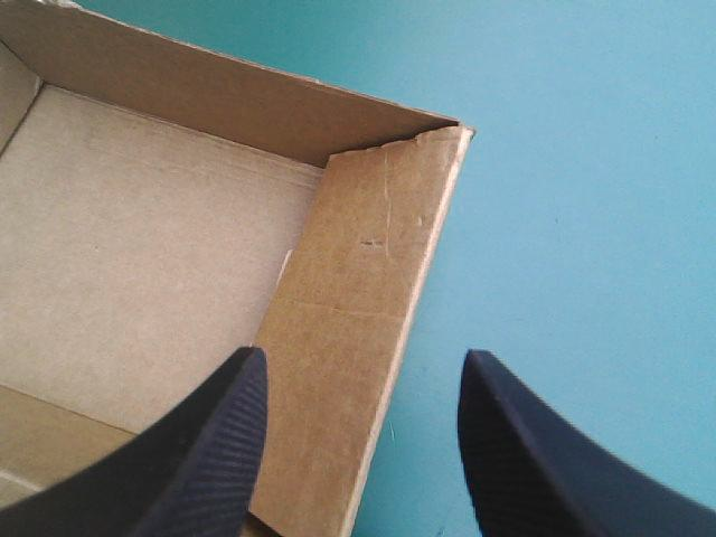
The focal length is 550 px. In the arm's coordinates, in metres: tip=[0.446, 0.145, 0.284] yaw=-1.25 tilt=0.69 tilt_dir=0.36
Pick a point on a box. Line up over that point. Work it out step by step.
Box: pixel (205, 204)
Going straight down, the gripper lands at: (366, 406)
Error right in the image ~ -0.100 m
Error up in the image ~ 0.121 m
Image right, in the arm's axes = (cos(yaw), sin(yaw)) = (cos(-1.25), sin(-1.25)) = (0.315, -0.949)
Image up, in the arm's axes = (-sin(yaw), cos(yaw)) = (0.949, 0.315)
Move = error right * image right + error up * image up = -0.100 * (0.315, -0.949) + 0.121 * (0.949, 0.315) = (0.083, 0.133) m
New position = tip + move = (0.446, 0.145) + (0.083, 0.133) = (0.529, 0.278) m
Length of the move = sqrt(0.083**2 + 0.133**2) = 0.157 m
Lined up before moving (within 0.02 m)? 0.157 >= 0.02, so no
